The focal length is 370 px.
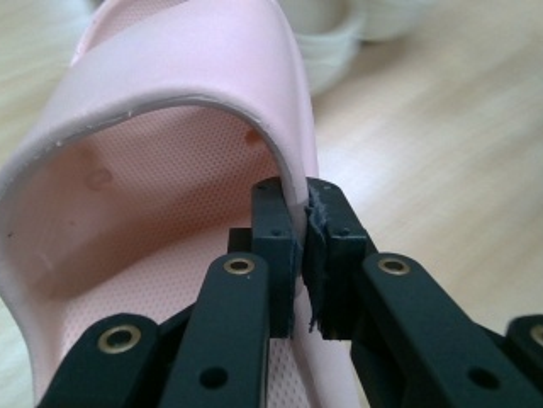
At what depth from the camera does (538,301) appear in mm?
244

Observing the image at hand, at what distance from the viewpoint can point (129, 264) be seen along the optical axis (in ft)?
0.458

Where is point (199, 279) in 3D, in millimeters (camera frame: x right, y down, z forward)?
(-28, 30, 144)

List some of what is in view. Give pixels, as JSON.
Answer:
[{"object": "pink slipper", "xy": [153, 111]}]

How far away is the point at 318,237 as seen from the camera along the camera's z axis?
0.279ft

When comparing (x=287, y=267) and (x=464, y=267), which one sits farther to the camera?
(x=464, y=267)

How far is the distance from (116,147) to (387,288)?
0.121 meters

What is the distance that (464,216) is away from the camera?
0.263 meters

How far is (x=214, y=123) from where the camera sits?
0.146 m

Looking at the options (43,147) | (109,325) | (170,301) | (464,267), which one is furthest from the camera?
(464,267)

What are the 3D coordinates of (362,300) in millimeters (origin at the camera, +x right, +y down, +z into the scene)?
(18, 19, 74)

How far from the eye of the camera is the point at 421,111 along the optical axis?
0.984 ft

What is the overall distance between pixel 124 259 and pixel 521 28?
1.392 feet

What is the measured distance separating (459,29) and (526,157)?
14.1 centimetres

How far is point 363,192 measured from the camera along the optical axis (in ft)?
0.847

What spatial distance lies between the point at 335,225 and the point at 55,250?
0.094 metres

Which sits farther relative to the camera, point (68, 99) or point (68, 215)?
point (68, 215)

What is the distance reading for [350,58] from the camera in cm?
31.3
